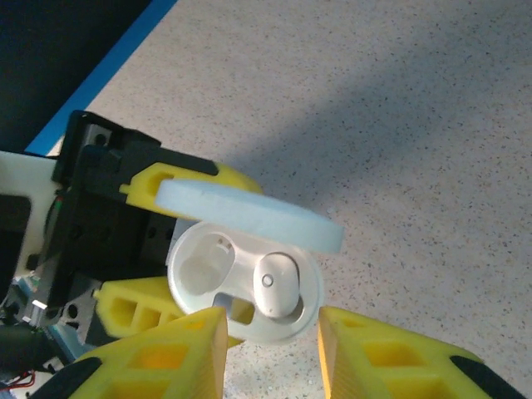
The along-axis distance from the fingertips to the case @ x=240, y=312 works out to 19 millimeters.
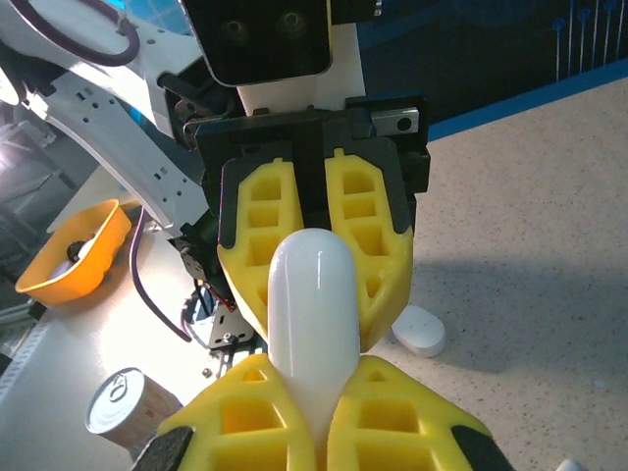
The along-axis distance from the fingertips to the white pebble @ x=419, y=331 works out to 238 millimeters.
